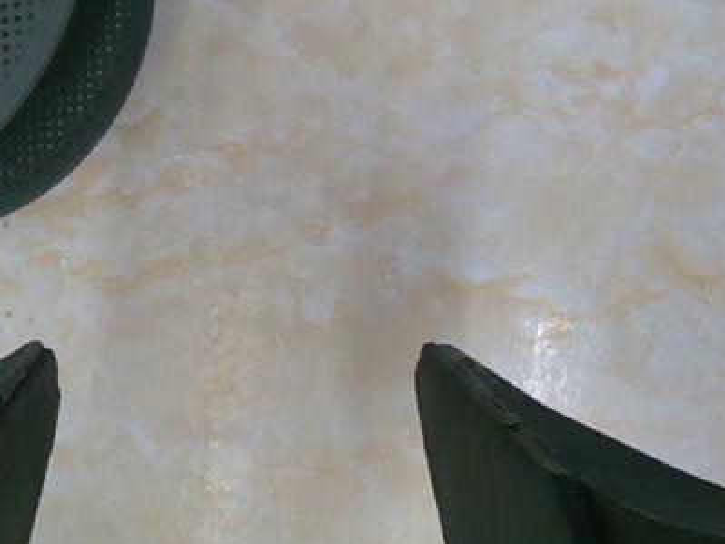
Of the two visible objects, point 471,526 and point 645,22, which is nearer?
point 471,526

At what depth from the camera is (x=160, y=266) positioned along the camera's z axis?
303 millimetres

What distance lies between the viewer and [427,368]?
14.9 centimetres

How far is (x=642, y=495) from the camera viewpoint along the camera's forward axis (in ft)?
0.271

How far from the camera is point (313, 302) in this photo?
29.8 cm

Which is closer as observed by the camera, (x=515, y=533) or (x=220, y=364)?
(x=515, y=533)

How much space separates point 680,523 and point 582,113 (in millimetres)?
240

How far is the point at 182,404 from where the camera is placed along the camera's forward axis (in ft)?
0.988

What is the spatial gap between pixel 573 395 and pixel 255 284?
0.399ft

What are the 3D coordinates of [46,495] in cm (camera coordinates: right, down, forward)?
(-12.7, 9.0, 30.5)

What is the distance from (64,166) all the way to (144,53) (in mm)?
55

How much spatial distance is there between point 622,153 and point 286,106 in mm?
123

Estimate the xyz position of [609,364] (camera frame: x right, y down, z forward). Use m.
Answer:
(0.085, 0.032, 0.290)

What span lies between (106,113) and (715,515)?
0.273 meters

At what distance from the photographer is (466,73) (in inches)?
11.65

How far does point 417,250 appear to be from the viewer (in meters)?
0.296

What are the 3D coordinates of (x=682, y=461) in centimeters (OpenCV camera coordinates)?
(10.9, 6.5, 28.7)

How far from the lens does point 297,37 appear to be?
30.1 centimetres

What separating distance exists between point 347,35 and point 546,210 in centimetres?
9.8

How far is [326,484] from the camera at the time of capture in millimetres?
296
